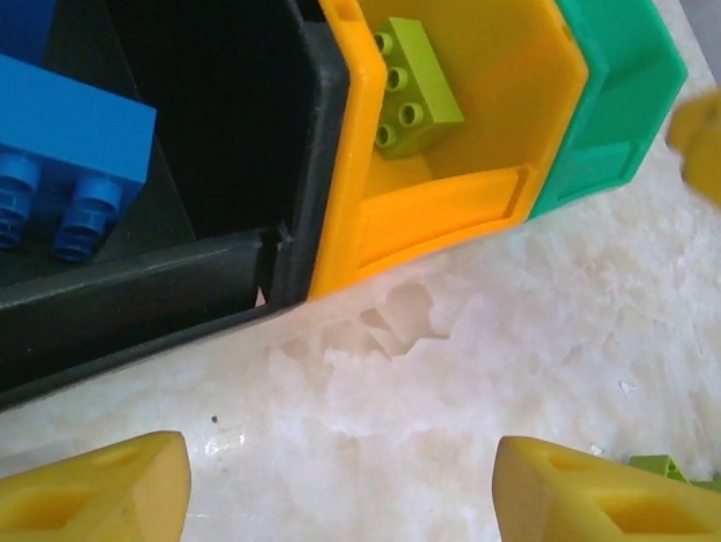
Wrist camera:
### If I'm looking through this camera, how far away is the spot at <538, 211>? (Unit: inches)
9.0

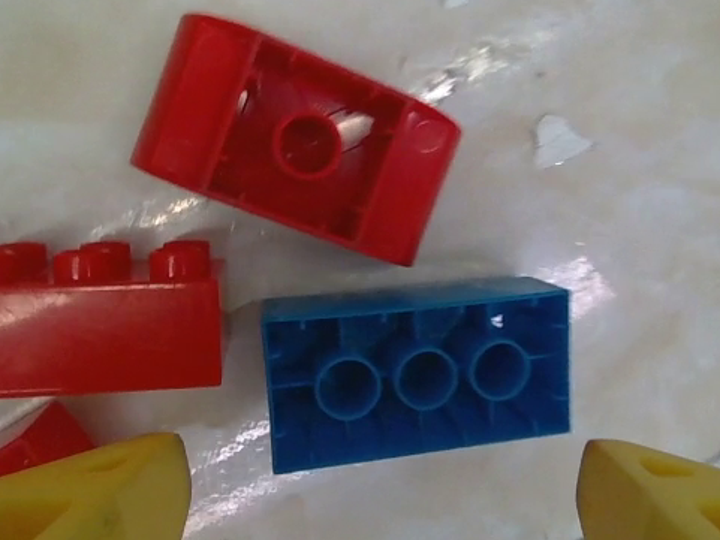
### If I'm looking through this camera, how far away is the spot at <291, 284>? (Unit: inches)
5.3

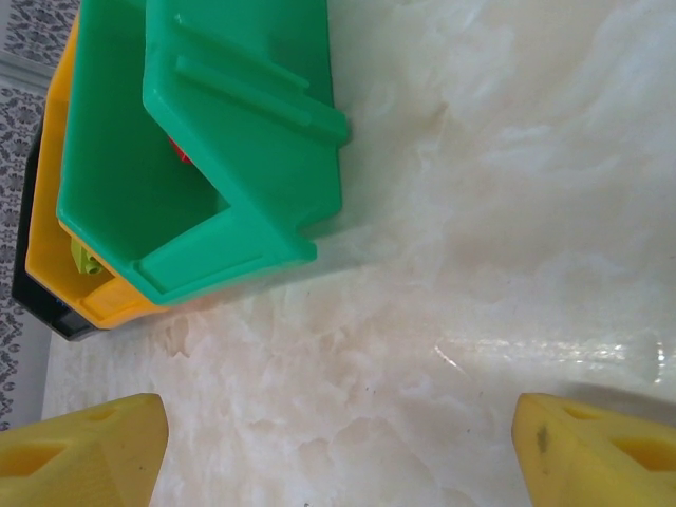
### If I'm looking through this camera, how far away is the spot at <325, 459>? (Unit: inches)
6.2

